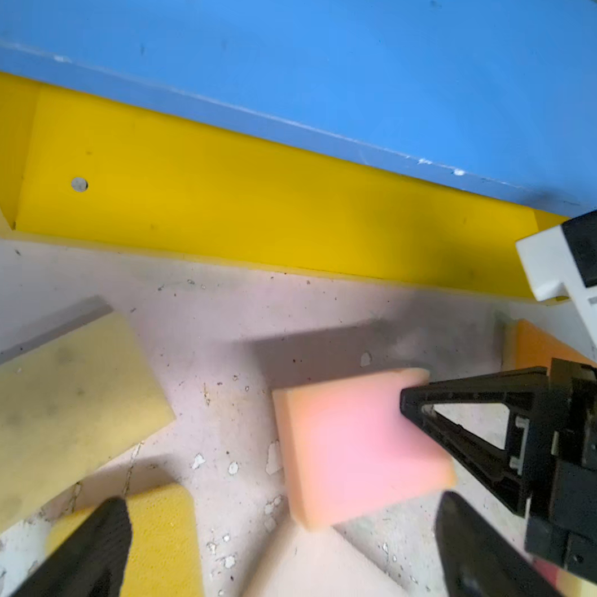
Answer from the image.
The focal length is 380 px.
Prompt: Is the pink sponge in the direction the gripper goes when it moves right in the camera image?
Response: Yes

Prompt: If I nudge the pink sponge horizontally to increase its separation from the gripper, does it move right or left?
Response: Right

